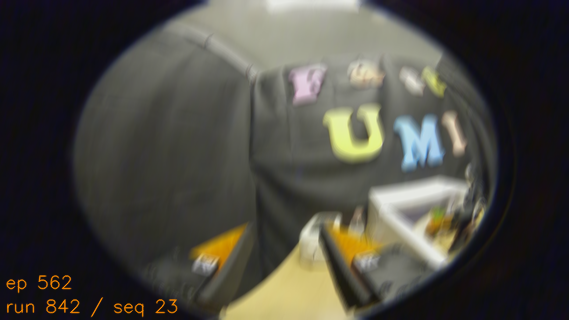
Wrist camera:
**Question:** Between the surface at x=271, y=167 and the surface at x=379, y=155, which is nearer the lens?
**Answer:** The surface at x=379, y=155.

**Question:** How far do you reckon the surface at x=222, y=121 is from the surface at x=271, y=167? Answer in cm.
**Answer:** Approx. 42.7 centimeters.

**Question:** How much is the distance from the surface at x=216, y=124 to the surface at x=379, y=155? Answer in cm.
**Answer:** Approx. 90.5 centimeters.

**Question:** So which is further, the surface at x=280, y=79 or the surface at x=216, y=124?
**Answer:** The surface at x=280, y=79.

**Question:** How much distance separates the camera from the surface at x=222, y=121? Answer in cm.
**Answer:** Approx. 70.8 centimeters.

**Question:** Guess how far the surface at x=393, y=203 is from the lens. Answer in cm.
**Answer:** Approx. 35.9 centimeters.

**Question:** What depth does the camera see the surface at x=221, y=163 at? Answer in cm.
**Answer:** Approx. 66.8 centimeters.

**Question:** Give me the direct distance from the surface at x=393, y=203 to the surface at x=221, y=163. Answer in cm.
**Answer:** Approx. 76.7 centimeters.

